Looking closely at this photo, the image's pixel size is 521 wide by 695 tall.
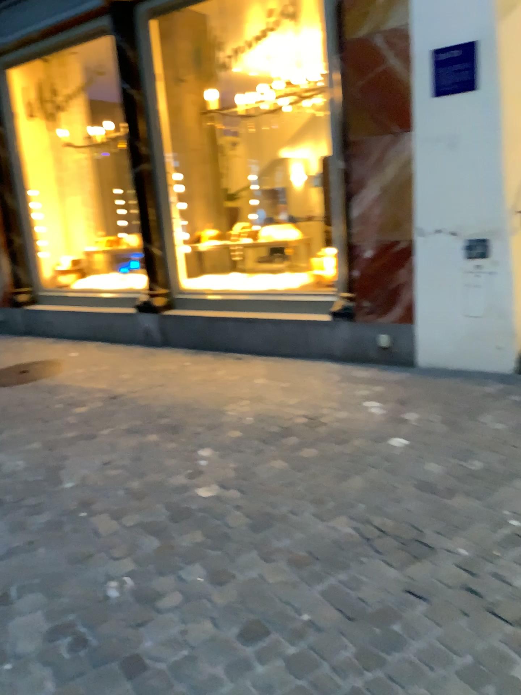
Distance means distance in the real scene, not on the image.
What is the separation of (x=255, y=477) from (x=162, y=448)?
2.25 ft

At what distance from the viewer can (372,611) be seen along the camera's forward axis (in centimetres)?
180

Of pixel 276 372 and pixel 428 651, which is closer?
pixel 428 651

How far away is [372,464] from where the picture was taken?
2758 millimetres

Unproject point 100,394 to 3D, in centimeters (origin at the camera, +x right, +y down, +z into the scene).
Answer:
(-115, 39, 423)

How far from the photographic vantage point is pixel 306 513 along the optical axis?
2.40m

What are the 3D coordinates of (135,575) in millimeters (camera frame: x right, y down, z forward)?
(-446, 851, 2111)

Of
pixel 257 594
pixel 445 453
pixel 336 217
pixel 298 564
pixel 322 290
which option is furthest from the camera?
pixel 322 290

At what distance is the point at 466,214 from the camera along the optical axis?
372cm

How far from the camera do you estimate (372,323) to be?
14.0 feet

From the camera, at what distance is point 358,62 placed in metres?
3.87

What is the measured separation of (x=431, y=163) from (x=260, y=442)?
212 centimetres

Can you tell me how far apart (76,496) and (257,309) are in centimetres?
250

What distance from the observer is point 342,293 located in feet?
14.4

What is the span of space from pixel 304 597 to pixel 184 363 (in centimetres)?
305

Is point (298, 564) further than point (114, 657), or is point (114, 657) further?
point (298, 564)

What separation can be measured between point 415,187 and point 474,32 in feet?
3.07

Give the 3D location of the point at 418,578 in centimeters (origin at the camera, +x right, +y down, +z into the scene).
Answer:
(52, 79, 193)

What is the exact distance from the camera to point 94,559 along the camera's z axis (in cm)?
224

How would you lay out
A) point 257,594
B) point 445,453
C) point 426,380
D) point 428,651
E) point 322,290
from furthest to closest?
point 322,290
point 426,380
point 445,453
point 257,594
point 428,651

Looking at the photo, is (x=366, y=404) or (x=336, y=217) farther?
(x=336, y=217)

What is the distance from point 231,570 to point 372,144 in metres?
2.97

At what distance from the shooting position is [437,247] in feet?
12.7
